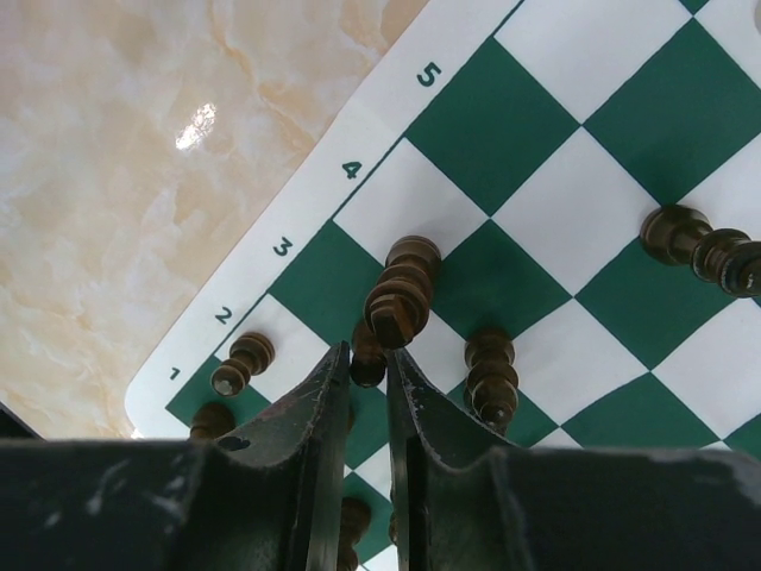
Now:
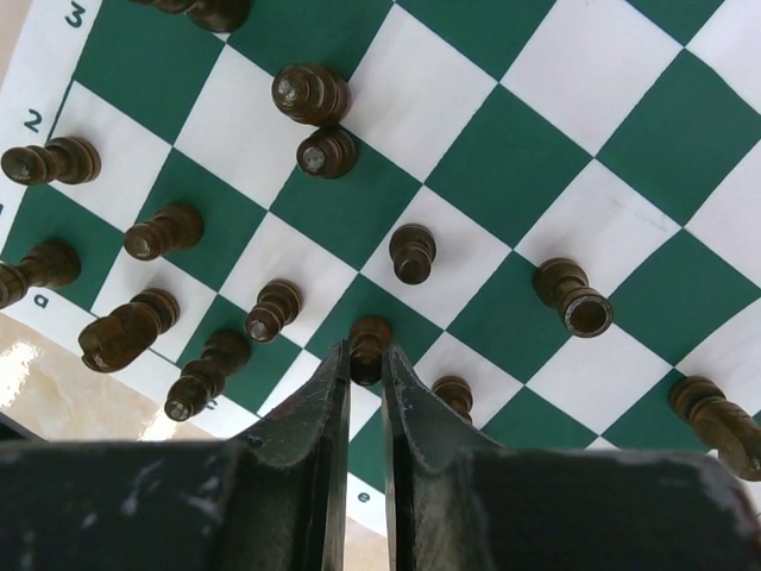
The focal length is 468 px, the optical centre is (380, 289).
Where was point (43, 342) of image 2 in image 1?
hidden
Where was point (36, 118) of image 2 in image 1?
[227, 313]
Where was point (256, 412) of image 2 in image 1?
[362, 562]
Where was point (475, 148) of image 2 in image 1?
[609, 406]
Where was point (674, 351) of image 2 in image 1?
out of view
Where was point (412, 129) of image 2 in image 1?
[557, 383]
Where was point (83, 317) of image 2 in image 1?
hidden
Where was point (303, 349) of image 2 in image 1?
hidden
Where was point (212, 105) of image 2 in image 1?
hidden
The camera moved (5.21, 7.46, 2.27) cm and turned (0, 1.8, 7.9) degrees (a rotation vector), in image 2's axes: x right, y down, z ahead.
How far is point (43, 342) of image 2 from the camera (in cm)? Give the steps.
Match in image 1: hidden, so can't triangulate
Depth by eye ≈ 18.4 cm
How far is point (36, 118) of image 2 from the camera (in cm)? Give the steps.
Match in image 1: (227, 313)
Lens distortion: small
Without the rotation = (227, 313) rotated by (0, -1.8, -7.9) degrees = (215, 335)
Parallax in y = 335 - 118 = 217 px
Pixels from centre = 335 - 289 = 46 px
Depth = (focal length · move down - pixels from centre · move ahead) / parallax = (468 · 7.46 - 46 · 2.27) / 217 = (3491.28 - 104.42) / 217 = 3386.86 / 217 = 15.6 cm
